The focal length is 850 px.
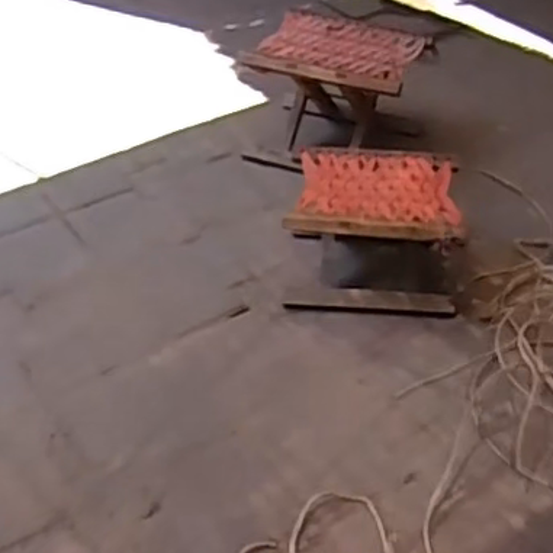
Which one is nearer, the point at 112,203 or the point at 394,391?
the point at 394,391

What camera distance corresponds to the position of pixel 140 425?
124.6cm

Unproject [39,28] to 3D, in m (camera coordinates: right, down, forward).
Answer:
(-0.655, -0.690, 2.358)

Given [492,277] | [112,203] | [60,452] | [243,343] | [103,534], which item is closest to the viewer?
[103,534]

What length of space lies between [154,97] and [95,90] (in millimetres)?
158

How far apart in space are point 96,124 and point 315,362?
91.2cm

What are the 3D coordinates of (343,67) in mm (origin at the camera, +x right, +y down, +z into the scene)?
(132, -411, 1651)

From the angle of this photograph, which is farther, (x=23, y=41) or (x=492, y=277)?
(x=23, y=41)

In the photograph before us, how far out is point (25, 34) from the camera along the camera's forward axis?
91.52 inches

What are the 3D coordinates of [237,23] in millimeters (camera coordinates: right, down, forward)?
(-111, -718, 2390)

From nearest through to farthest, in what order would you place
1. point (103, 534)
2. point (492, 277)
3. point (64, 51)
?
point (103, 534) < point (492, 277) < point (64, 51)

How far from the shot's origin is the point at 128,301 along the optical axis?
1445 millimetres

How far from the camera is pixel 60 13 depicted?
2428 mm

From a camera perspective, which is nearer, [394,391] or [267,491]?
[267,491]

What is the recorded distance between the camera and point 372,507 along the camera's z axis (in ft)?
3.731

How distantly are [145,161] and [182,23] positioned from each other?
76.4 cm

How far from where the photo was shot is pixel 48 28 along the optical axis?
2354mm

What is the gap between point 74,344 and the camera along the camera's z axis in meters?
1.351

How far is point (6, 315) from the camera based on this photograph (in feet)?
4.648

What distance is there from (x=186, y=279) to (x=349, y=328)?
12.14 inches

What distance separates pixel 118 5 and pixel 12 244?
3.807 feet

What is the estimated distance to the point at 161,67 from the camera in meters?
2.149

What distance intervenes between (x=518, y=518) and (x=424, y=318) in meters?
0.390
